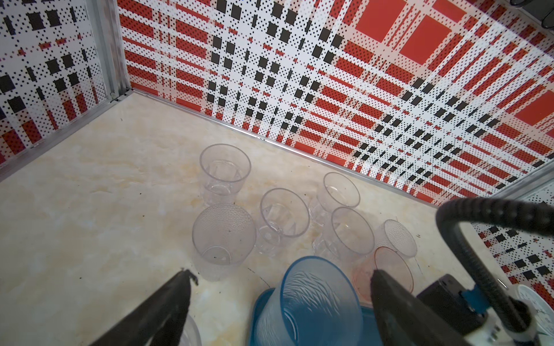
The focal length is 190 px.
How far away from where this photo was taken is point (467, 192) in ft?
2.236

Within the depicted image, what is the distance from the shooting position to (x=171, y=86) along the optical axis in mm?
520

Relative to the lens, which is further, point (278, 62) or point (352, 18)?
point (278, 62)

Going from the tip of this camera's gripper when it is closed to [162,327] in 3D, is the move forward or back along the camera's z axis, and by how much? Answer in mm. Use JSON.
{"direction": "back", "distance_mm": 19}

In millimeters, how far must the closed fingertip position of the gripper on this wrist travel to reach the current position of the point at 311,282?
168

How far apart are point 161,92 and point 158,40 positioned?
125mm

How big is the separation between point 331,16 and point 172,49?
0.365 meters

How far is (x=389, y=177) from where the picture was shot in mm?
687

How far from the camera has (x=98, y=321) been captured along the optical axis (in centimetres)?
22.1

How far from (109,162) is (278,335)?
0.379 meters

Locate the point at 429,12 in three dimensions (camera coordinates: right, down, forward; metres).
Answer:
(0.297, -0.295, 0.386)

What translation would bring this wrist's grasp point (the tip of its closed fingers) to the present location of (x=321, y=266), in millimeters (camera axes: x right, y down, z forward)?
(46, 51, 125)

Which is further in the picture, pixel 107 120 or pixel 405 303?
pixel 107 120

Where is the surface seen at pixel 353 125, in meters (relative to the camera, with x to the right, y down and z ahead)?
(0.216, -0.125, 0.574)

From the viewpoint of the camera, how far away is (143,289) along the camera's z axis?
253 mm

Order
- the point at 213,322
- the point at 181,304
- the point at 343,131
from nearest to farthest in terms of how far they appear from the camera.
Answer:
the point at 181,304, the point at 213,322, the point at 343,131

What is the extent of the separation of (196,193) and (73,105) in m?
0.336

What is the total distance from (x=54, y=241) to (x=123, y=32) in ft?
1.392

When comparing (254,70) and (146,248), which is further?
(254,70)

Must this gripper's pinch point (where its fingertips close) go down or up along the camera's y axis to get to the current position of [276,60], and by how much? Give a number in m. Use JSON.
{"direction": "up", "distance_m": 0.298}

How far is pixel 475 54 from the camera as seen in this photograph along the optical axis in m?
0.426

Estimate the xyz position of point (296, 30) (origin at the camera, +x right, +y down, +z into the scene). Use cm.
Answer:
(3.6, -28.6, 42.3)

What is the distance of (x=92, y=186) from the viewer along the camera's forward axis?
0.311 m

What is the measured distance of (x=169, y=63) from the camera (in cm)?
47.9

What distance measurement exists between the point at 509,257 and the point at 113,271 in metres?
1.025

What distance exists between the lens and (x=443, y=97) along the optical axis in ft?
1.623

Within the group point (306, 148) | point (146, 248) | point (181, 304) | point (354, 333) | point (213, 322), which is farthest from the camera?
point (306, 148)
